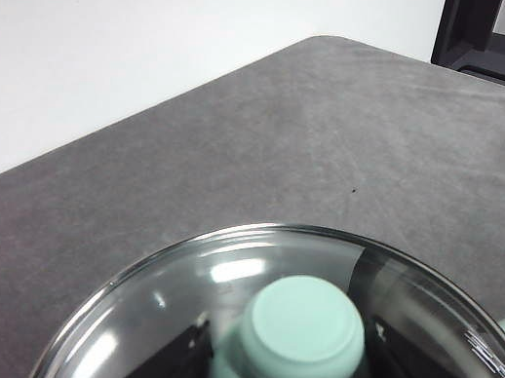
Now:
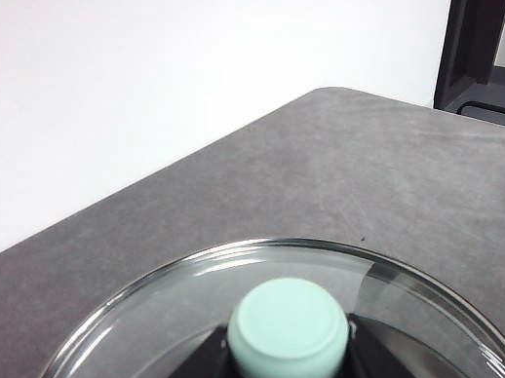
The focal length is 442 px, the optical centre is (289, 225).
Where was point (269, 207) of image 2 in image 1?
[258, 154]
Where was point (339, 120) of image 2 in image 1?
[335, 70]
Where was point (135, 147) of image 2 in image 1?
[118, 83]
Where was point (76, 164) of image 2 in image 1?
[54, 96]
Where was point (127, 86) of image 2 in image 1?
[110, 14]
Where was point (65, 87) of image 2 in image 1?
[43, 9]
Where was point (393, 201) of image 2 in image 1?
[386, 154]
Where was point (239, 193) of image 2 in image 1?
[227, 138]
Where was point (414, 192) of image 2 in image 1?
[408, 146]
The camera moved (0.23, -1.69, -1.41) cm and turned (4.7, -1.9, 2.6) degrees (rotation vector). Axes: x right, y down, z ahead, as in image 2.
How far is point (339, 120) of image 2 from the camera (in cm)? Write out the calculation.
In image 1: (335, 70)
Lens distortion: small
With the camera's turn undone = (335, 70) rotated by (-4.7, 1.9, -2.6) degrees = (342, 107)
Shift in y = 107 - 120 = -13 px
Pixels from centre = 107 - 225 = -118 px
Depth = (focal length * move down - pixels from centre * move ahead) / shift = (442 * (-1.69) - (-118) * (-1.41)) / (-13) = (-746.98 - 166.38) / (-13) = -913.36 / (-13) = 70.3 cm
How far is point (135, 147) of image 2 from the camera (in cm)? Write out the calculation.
In image 1: (118, 83)
Lens distortion: small
With the camera's turn undone = (118, 83) rotated by (-4.7, 1.9, -2.6) degrees = (133, 131)
Shift in y = 131 - 147 = -16 px
Pixels from centre = 131 - 225 = -94 px
Depth = (focal length * move down - pixels from centre * move ahead) / shift = (442 * (-1.69) - (-94) * (-1.41)) / (-16) = (-746.98 - 132.54) / (-16) = -879.52 / (-16) = 55.0 cm
